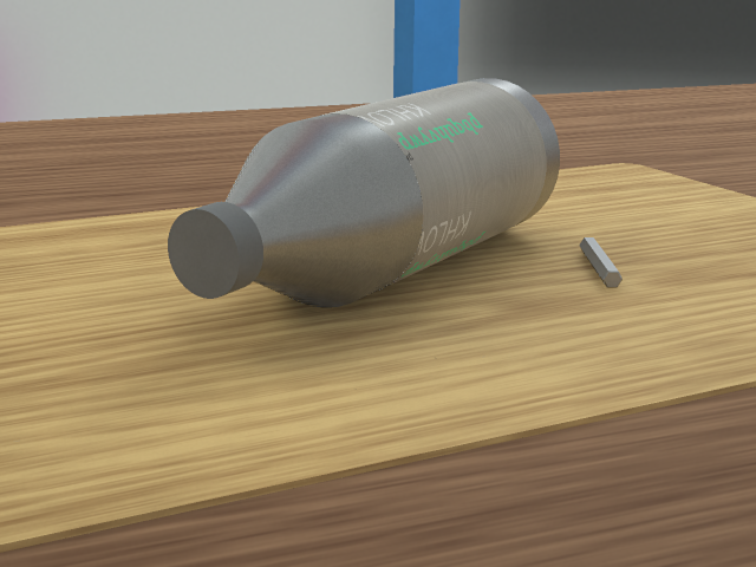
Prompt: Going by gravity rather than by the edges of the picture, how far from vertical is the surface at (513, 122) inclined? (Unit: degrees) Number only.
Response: 40

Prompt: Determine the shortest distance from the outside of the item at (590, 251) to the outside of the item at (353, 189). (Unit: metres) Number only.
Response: 0.027

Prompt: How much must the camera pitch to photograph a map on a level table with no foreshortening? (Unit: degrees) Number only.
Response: 73

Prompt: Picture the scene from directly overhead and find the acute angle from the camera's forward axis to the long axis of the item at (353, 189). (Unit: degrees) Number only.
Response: 32

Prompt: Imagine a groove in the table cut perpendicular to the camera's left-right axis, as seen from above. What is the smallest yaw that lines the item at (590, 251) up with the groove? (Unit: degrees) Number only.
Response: 2

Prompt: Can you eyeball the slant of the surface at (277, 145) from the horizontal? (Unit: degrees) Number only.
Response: 31

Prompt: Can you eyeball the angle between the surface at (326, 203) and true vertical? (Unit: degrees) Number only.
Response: 26

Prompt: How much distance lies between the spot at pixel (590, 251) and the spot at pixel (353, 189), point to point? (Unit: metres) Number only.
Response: 0.138

